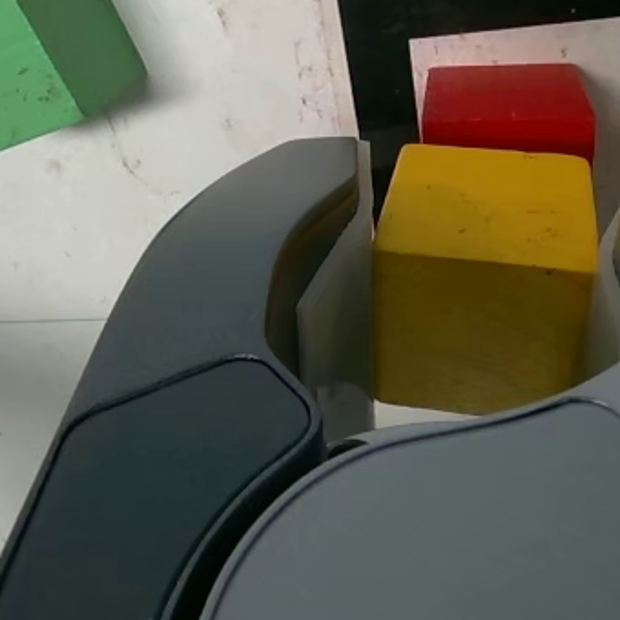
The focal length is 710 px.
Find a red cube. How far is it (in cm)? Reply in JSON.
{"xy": [531, 108], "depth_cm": 16.8}
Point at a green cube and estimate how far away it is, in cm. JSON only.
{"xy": [20, 51], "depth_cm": 17.2}
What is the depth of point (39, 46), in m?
0.171
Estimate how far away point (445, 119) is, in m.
0.167
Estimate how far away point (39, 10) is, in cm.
17.3
